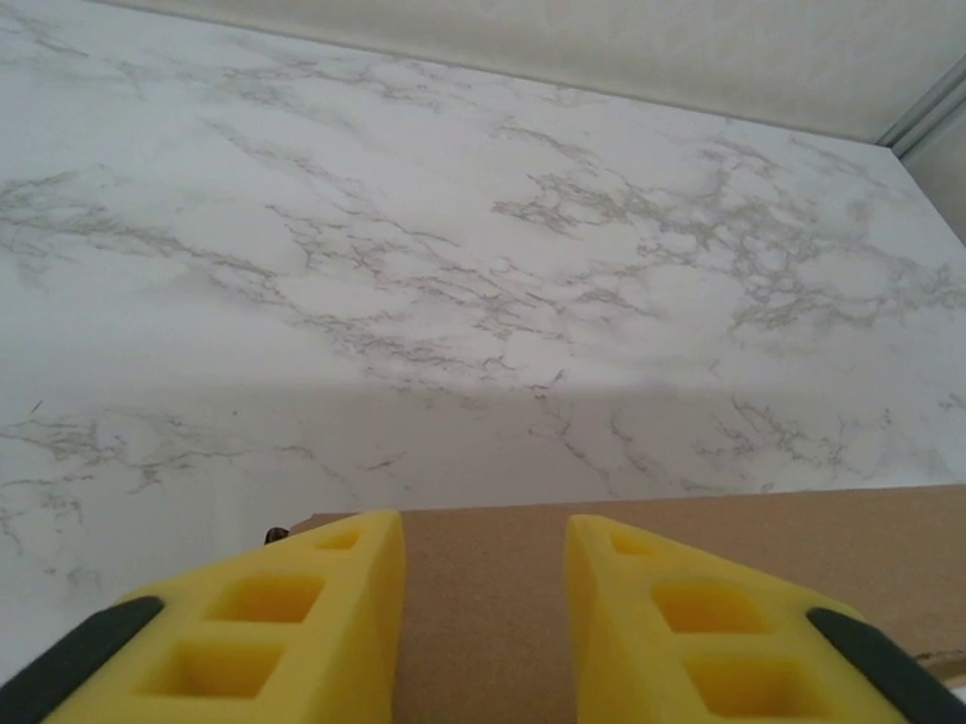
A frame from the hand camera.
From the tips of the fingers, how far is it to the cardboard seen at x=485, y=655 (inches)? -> 1.0
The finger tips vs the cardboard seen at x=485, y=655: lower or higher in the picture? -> higher
